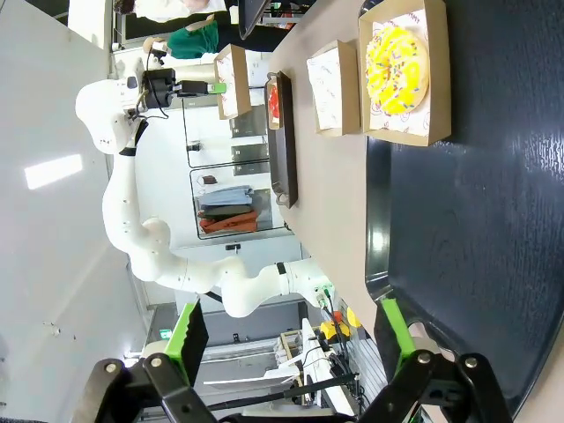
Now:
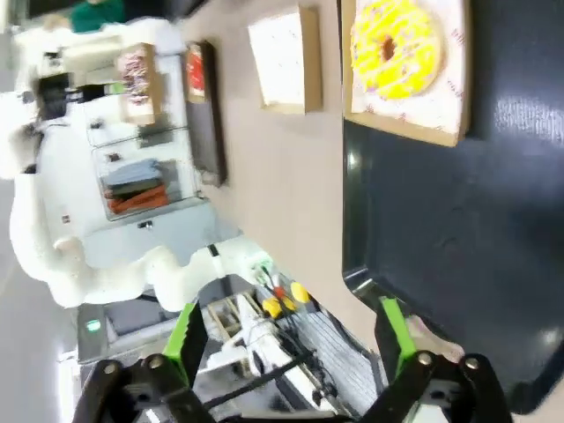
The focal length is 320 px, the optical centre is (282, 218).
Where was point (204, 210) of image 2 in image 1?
[290, 241]
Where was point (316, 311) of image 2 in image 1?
[367, 338]
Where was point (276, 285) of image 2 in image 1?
[335, 310]
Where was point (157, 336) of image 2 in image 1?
[225, 354]
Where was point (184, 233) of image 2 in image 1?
[270, 261]
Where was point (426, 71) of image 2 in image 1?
[410, 85]
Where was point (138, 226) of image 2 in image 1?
[227, 247]
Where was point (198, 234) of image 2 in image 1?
hidden
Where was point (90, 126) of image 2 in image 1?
[190, 148]
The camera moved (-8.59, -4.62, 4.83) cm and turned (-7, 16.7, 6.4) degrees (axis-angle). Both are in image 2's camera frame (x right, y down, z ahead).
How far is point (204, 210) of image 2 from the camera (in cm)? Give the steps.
In image 1: (290, 241)
Lens distortion: small
With the camera's turn undone = (290, 241) rotated by (7, -16.7, -6.4) degrees = (195, 206)
Shift in x = 195 − 204 = -9 px, too small to triangulate
Estimated depth ≈ 439.6 cm
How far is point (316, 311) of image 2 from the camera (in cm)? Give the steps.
In image 1: (367, 338)
Lens distortion: too large to triangulate
Estimated depth ≈ 87.9 cm
